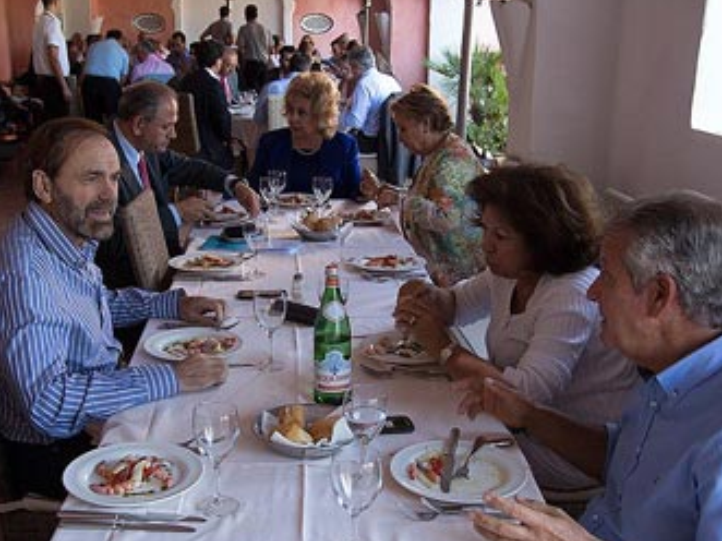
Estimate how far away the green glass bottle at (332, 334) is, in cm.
198.3
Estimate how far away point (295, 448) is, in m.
1.699
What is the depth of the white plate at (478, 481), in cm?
158.9
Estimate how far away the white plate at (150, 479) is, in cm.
156.6
